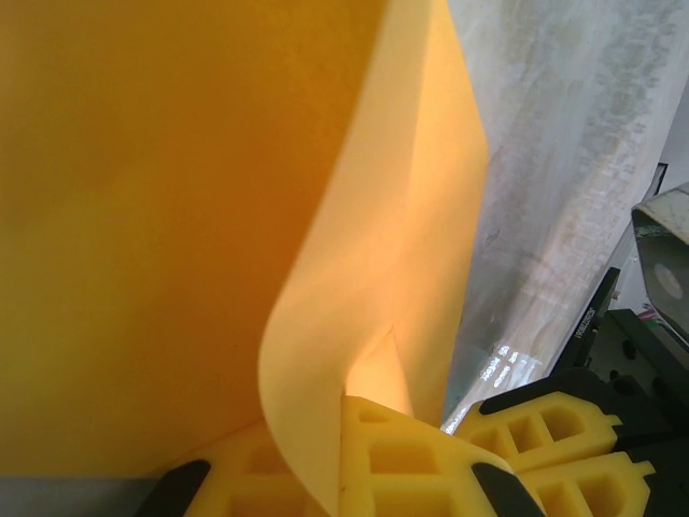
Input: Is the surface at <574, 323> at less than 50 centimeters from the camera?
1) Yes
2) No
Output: 1) Yes
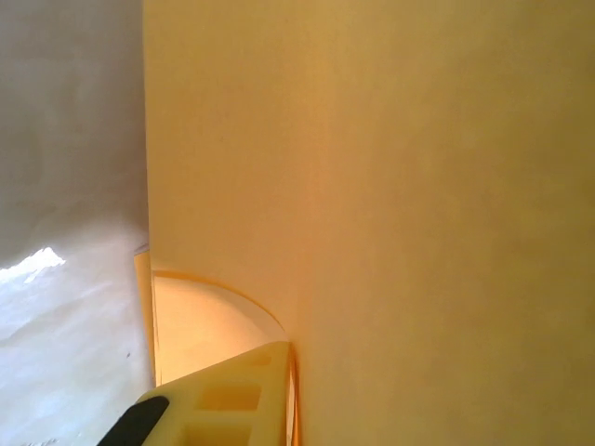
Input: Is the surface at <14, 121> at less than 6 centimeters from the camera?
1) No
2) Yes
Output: 1) No
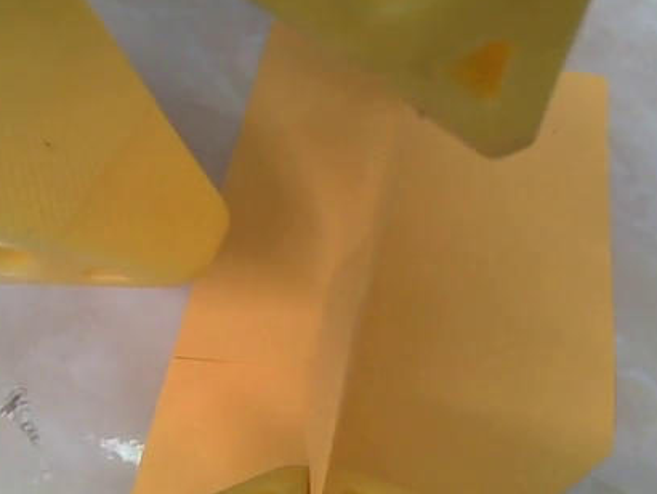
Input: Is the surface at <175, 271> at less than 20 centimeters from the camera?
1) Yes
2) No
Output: 1) Yes
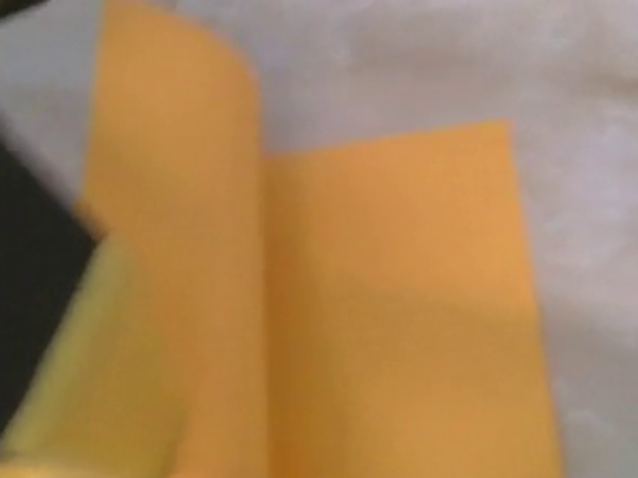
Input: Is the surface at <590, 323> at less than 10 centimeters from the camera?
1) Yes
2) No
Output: 2) No
